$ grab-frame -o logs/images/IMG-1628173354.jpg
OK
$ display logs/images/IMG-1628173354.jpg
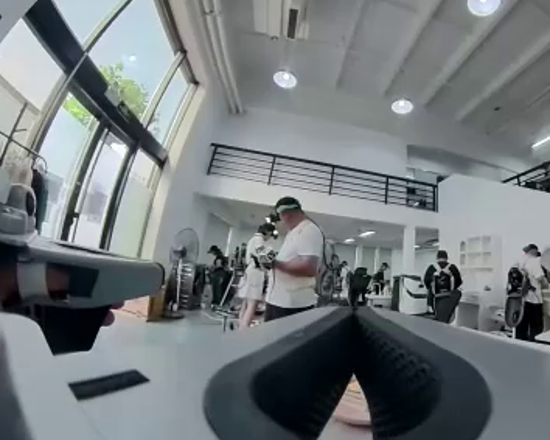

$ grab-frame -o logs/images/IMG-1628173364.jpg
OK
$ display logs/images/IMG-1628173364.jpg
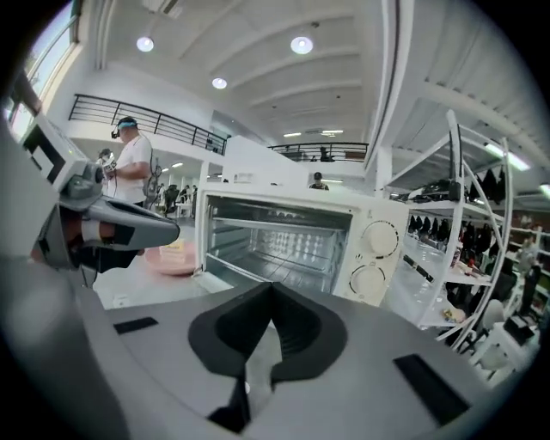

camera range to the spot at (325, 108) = 4.19 meters
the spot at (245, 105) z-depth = 4.77 meters
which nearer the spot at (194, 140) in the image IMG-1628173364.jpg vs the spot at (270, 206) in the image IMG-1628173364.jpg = the spot at (270, 206) in the image IMG-1628173364.jpg
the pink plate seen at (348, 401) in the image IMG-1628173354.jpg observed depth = 0.57 meters
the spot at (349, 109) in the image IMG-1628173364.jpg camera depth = 3.75 meters
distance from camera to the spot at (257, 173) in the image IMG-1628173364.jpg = 4.15 meters
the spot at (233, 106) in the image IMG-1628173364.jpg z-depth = 4.44 meters
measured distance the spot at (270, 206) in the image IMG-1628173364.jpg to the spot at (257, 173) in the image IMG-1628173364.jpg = 4.18 meters
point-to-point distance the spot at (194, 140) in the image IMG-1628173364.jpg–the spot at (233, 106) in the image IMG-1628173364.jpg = 2.36 meters
